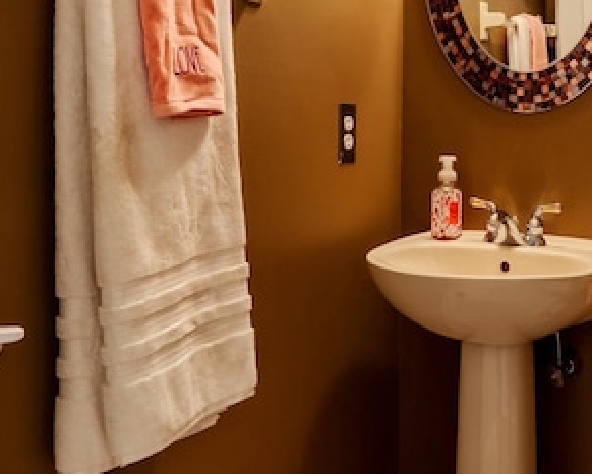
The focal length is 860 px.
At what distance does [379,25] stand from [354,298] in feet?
2.19

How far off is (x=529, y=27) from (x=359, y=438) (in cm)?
108

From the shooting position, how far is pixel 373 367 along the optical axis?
2.19 m

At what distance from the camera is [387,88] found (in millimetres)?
2147

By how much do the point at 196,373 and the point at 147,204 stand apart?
0.28m

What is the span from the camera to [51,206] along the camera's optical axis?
123 centimetres

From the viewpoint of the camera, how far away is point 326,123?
188 cm

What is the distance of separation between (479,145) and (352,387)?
0.67m

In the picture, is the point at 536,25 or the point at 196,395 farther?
the point at 536,25

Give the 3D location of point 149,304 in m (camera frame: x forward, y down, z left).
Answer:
(1.23, 0.09, 0.20)

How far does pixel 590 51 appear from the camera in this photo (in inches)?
75.8

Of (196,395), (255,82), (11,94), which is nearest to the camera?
(11,94)

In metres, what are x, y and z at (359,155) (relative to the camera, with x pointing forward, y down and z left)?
(2.02, -0.19, -0.15)

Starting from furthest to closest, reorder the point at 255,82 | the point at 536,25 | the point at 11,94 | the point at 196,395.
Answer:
the point at 536,25
the point at 255,82
the point at 196,395
the point at 11,94

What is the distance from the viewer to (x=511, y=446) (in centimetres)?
188

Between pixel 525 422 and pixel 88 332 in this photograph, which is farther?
pixel 525 422

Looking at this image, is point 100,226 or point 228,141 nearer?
point 100,226

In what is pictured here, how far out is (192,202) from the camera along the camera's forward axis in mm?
1329

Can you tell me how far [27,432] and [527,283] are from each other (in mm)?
897

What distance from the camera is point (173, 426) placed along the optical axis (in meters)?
1.29

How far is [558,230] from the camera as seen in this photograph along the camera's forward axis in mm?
2038

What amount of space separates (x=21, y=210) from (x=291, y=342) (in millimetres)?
772

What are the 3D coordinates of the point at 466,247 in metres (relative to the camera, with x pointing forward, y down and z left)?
(1.99, 0.02, -0.40)
